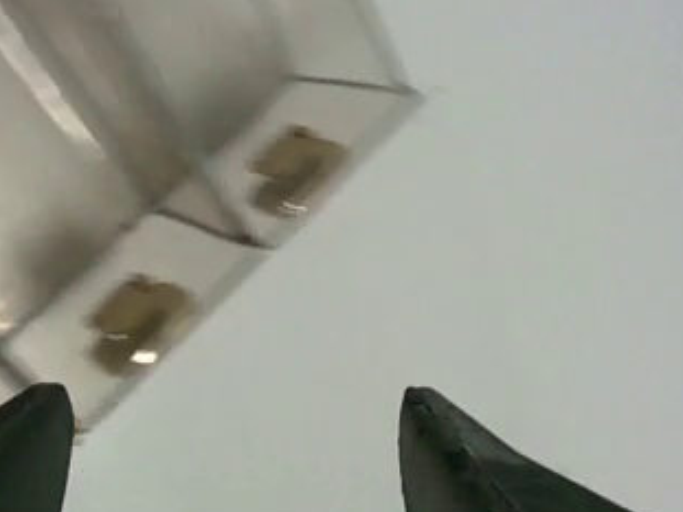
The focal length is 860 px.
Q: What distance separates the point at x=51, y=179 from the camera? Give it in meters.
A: 0.280 m.
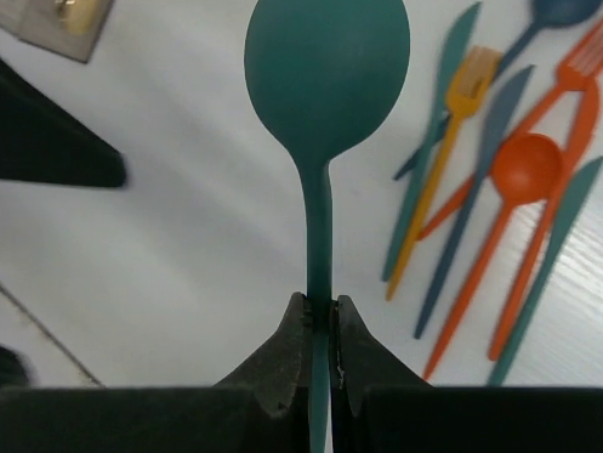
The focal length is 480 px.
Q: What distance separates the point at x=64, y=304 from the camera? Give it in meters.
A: 0.432 m.
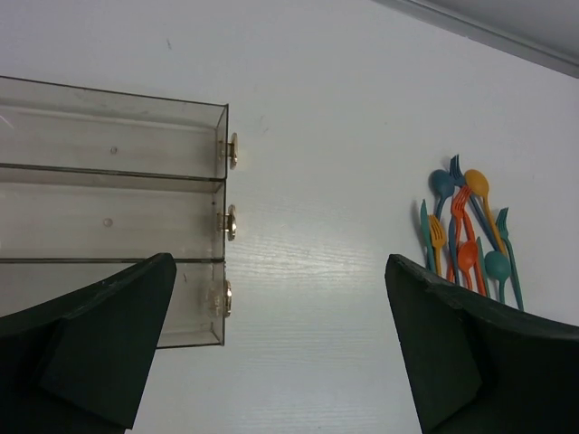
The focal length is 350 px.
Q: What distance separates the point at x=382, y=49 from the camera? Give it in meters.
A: 0.510 m.
